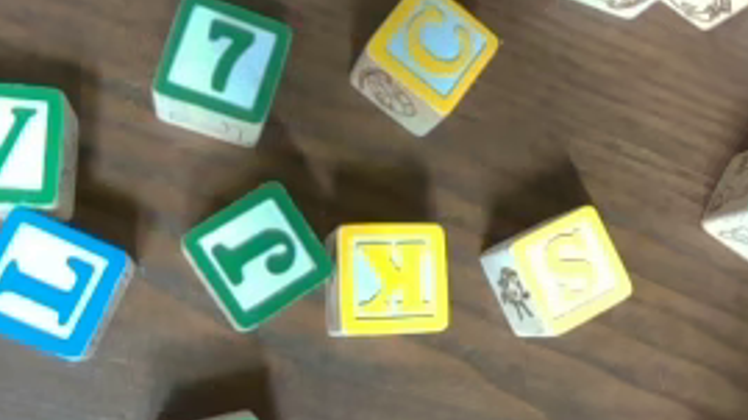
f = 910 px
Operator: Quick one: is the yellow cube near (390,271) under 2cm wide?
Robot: No.
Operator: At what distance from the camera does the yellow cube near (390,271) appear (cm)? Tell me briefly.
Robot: The yellow cube near (390,271) lies at roughly 24.9cm from the camera.
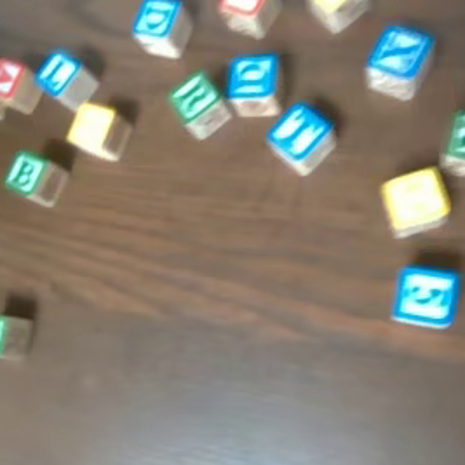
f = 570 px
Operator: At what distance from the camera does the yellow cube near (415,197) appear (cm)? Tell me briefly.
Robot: The yellow cube near (415,197) lies at roughly 33.7cm from the camera.
